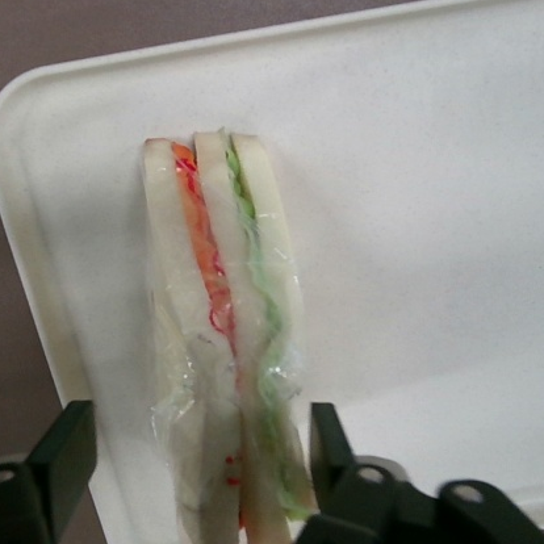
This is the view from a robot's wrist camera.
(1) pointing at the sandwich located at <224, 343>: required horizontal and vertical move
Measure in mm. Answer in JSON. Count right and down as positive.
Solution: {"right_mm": 6, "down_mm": -25}
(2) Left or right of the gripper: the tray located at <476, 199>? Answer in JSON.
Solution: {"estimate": "right"}
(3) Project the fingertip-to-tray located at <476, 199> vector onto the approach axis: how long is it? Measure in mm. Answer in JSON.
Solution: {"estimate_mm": 72}
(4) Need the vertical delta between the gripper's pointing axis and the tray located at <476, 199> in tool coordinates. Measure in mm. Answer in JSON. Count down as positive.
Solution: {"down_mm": -67}
